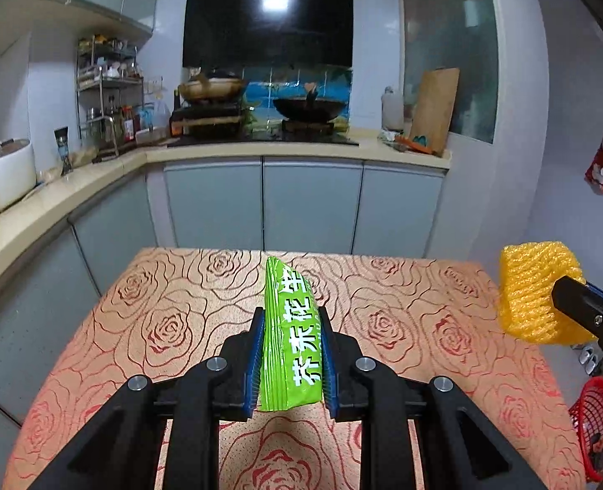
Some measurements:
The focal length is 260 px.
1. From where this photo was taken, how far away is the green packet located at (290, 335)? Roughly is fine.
Approximately 3 in
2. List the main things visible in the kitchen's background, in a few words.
Cabinets, countertop, stove, pans, wire rack, bottles, cutting board
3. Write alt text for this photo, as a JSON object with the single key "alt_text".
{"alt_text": "A black gripper holds a green packet with white lettering above a rose-patterned table in a kitchen."}
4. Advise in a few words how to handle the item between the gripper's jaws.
Grip it gently to avoid crushing or tearing it.
